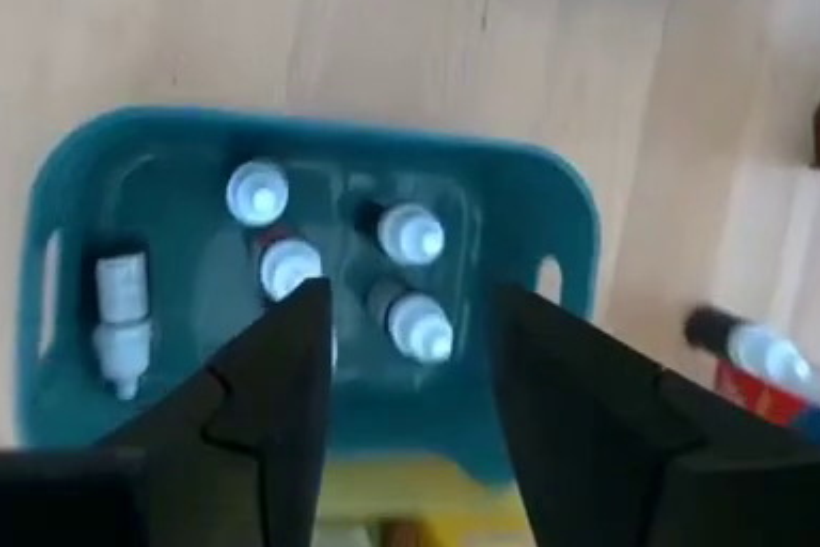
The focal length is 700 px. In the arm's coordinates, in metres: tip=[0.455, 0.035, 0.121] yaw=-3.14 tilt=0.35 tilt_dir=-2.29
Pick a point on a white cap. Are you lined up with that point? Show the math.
White cap: pixel (257, 186)
Going straight down, the gripper lands at: (290, 210)
Offset right in the image ≈ -0.015 m
Offset up in the image ≈ 0.011 m
Image right, in the arm's axes = (cos(yaw), sin(yaw)) = (cos(-3.14), sin(-3.14)) = (-1.000, -0.002)
Image up, in the arm's axes = (-sin(yaw), cos(yaw)) = (0.002, -1.000)
Move = offset right × image right + offset up × image up = -0.015 × (-1.000, -0.002) + 0.011 × (0.002, -1.000) = (0.015, -0.011) m
Target = tip + move = (0.455, 0.035) + (0.015, -0.011) = (0.470, 0.024) m
Length of the move = √(0.015² + (-0.011)²) = 0.019 m
Lined up (within 0.02 m)? 0.019 < 0.02, so yes
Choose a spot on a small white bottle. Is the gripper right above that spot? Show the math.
Small white bottle: pixel (408, 225)
Going straight down, the gripper lands at: (290, 210)
Offset right in the image ≈ 0.030 m
Offset up in the image ≈ -0.001 m
Image right, in the arm's axes = (cos(yaw), sin(yaw)) = (cos(-3.14), sin(-3.14)) = (-1.000, -0.002)
Image up, in the arm's axes = (-sin(yaw), cos(yaw)) = (0.002, -1.000)
Move = offset right × image right + offset up × image up = 0.030 × (-1.000, -0.002) + (-0.001) × (0.002, -1.000) = (-0.030, 0.001) m
Target = tip + move = (0.455, 0.035) + (-0.030, 0.001) = (0.425, 0.036) m
Length of the move = √((-0.030)² + 0.001²) = 0.030 m
Lined up (within 0.02 m)? 0.030 ≥ 0.02, so no
